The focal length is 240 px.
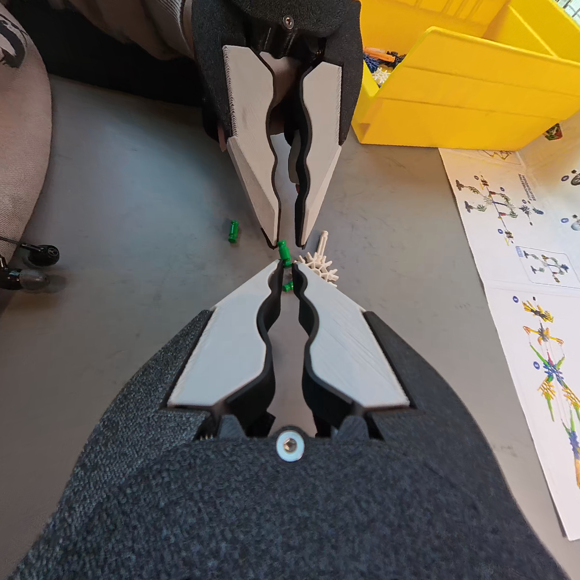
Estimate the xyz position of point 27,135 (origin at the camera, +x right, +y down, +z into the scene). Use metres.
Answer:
(-0.171, -0.100, 0.158)

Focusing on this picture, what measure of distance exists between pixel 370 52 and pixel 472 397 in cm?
43.0

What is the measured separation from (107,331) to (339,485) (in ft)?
0.504

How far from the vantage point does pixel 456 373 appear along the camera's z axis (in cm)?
19.1

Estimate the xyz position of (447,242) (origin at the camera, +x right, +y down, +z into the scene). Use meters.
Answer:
(0.159, -0.048, 0.245)

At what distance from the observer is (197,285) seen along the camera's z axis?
168 millimetres

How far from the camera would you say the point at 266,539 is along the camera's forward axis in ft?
0.131

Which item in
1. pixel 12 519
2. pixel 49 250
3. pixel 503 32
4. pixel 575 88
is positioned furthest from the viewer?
pixel 503 32

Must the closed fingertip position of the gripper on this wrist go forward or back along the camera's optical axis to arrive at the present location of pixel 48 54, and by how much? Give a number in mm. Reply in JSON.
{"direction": "forward", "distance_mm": 39}

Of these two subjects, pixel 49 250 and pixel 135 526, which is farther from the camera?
pixel 49 250

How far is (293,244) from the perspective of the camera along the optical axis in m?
0.200

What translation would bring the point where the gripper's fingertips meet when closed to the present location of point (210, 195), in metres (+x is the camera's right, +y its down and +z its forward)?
(-0.065, -0.063, 0.045)

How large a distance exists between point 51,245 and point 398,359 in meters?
0.190

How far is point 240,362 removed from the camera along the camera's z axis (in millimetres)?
75

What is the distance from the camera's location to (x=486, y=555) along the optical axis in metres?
0.039

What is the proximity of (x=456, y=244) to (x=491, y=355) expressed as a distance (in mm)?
110

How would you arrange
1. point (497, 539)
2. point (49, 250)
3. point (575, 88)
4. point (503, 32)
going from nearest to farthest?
point (497, 539)
point (49, 250)
point (575, 88)
point (503, 32)

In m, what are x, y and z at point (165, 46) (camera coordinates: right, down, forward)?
(-0.095, -0.186, 0.185)

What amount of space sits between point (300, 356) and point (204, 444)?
11.8cm

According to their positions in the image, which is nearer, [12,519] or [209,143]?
[12,519]

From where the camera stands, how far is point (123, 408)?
0.062 meters

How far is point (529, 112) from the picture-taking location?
27.6 cm

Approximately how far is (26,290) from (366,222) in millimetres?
250

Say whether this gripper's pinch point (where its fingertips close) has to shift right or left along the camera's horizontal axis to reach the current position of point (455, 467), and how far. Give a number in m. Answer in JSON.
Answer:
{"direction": "right", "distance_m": 0.036}

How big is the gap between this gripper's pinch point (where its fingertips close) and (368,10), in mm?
390

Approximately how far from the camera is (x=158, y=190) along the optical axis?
188 millimetres

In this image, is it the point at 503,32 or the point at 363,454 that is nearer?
the point at 363,454
